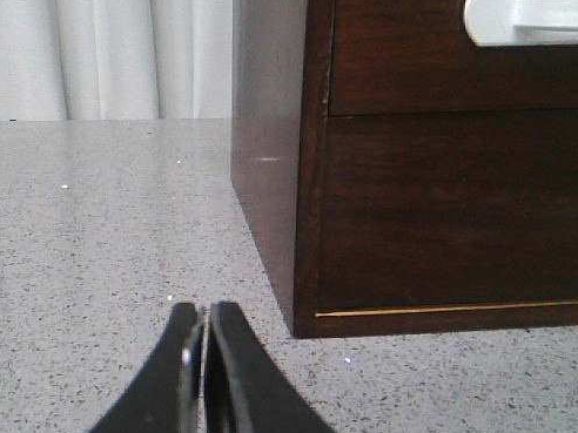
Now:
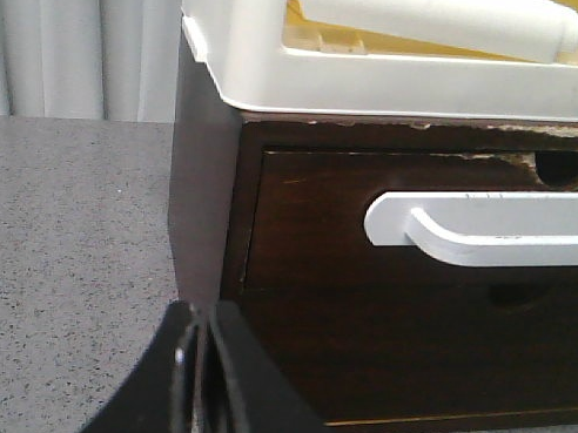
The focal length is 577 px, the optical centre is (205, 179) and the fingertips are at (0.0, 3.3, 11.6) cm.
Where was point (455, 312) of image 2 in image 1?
out of view
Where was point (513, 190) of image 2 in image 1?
out of view
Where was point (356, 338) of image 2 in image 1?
[466, 185]
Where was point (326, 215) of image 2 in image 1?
[417, 10]
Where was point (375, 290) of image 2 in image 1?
[483, 116]
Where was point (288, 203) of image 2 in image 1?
out of view
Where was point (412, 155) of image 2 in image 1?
out of view
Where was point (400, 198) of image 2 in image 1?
out of view
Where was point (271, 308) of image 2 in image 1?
[362, 143]
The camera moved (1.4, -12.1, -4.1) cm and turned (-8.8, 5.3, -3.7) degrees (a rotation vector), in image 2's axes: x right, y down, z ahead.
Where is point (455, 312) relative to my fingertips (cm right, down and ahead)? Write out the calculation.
In image 1: out of view, so can't triangulate
Estimated depth ≈ 32.3 cm
Right of the camera ≈ 13.8 cm
Down from the camera ≈ 7.4 cm
Offset = (right, down, depth) - fingertips = (13.8, 7.4, 32.3) - (0.0, 3.3, 11.6) = (13.8, 4.1, 20.7) cm
Between the fingers? no
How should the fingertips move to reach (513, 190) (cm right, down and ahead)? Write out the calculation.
In image 1: out of view, so can't triangulate
Estimated depth ≈ 29.2 cm
Right of the camera ≈ 15.4 cm
Down from the camera ≈ 0.6 cm
Offset = (right, down, depth) - fingertips = (15.4, 0.6, 29.2) - (0.0, 3.3, 11.6) = (15.4, -2.7, 17.6) cm
Between the fingers? no
